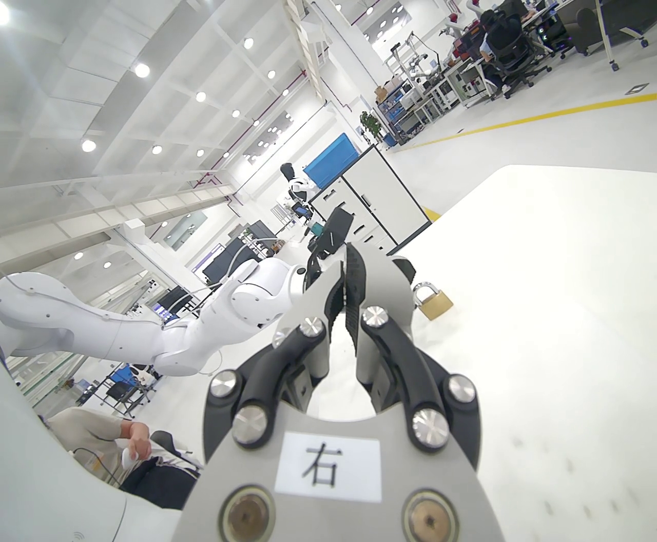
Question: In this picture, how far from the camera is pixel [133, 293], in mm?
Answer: 5653 millimeters

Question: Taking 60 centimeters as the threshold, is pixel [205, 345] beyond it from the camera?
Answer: no

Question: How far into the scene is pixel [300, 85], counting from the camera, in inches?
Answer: 246.2 inches

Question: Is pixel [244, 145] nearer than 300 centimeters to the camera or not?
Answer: no

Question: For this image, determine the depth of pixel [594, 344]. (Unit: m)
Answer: 0.207 meters

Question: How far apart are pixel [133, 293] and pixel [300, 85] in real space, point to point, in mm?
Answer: 6768 millimeters

